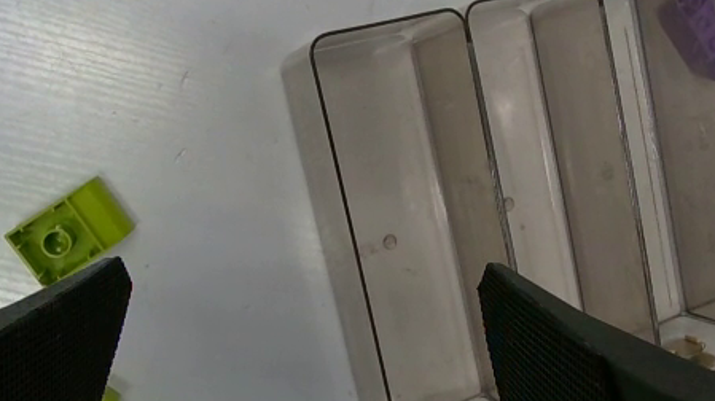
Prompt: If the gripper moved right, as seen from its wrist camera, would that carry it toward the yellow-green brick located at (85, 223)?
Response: no

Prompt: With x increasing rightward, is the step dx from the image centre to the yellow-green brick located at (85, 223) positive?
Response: no

